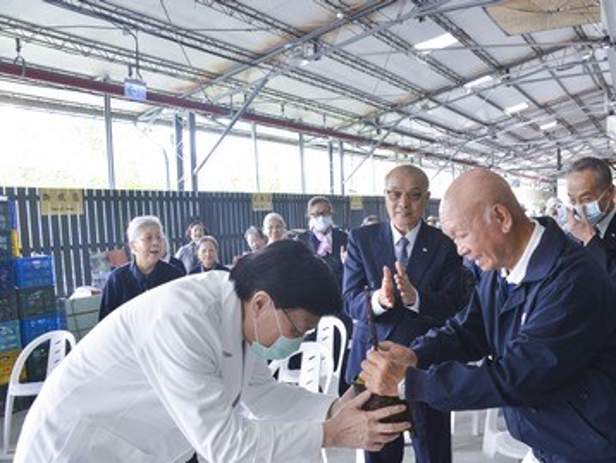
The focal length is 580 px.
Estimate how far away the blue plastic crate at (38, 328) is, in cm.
513.7
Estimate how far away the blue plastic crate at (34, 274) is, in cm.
518.8
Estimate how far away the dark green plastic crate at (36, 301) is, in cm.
516.8
